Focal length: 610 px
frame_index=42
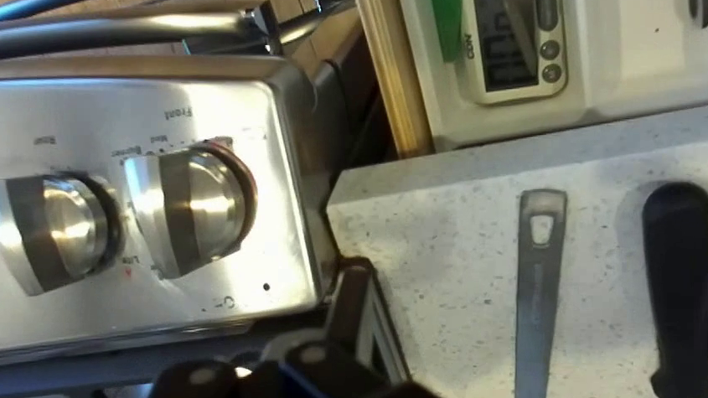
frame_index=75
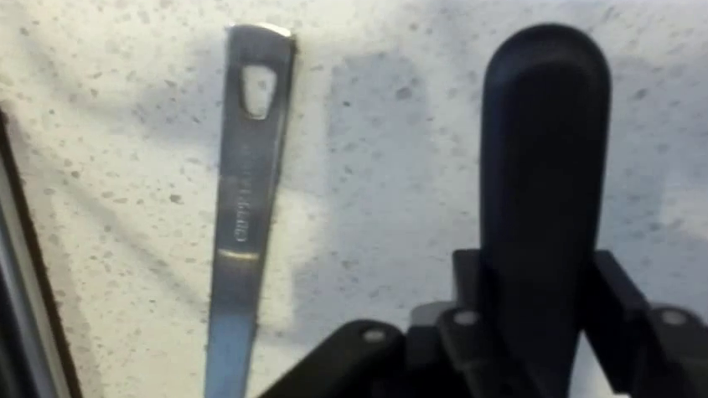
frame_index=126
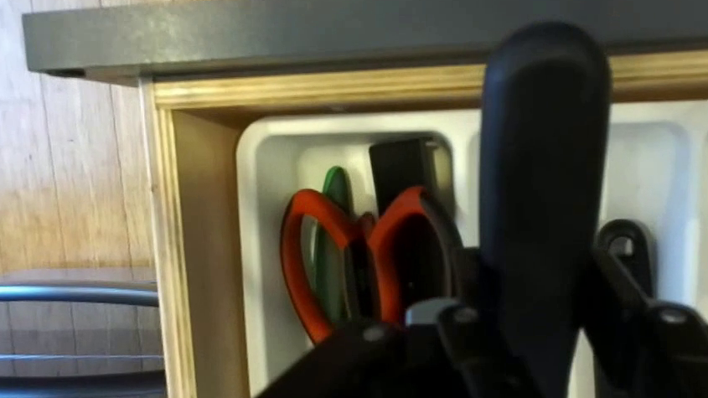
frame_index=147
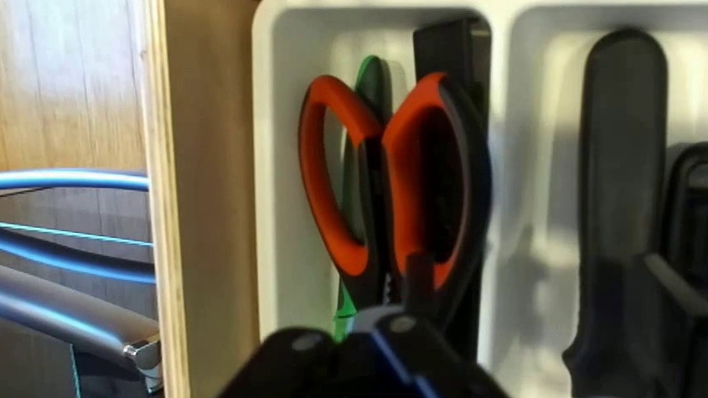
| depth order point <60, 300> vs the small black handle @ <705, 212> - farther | Point <60, 300> |
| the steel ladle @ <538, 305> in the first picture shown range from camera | 29.4 centimetres |
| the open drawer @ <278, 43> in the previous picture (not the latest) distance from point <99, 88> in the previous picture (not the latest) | 115.4 centimetres |
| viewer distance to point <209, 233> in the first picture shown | 27.2 centimetres |
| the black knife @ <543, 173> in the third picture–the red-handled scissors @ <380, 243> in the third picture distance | 13.4 centimetres |
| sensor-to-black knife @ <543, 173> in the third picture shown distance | 13.7 centimetres |
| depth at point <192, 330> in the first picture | 30.1 centimetres |
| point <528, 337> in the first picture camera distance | 30.4 centimetres |
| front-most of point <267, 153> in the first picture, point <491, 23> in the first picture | Point <267, 153> in the first picture |
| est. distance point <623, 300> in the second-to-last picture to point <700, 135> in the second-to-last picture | 13.0 centimetres |
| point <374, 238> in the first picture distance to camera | 29.3 centimetres |
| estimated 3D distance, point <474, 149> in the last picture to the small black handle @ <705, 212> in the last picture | 8.0 centimetres |
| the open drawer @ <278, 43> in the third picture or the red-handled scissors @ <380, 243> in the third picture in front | The open drawer |
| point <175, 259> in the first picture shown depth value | 26.9 centimetres |
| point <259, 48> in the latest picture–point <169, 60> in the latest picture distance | 4.2 centimetres |
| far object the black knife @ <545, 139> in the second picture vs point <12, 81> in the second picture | Point <12, 81> in the second picture |
